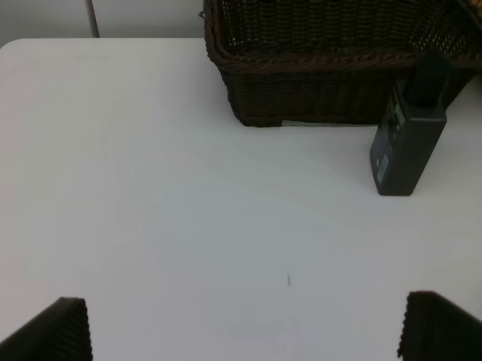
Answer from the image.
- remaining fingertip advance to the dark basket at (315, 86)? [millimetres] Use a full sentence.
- Projected onto the approach axis, the distance from the fingertips to the dark basket at (315, 86) comes to 384 millimetres.
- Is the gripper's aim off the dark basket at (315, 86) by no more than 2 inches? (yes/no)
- No.
